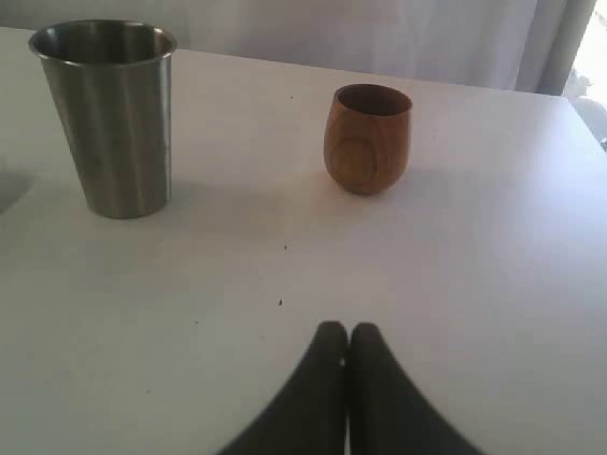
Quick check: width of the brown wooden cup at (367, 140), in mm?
71 mm
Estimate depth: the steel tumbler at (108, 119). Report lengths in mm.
336 mm
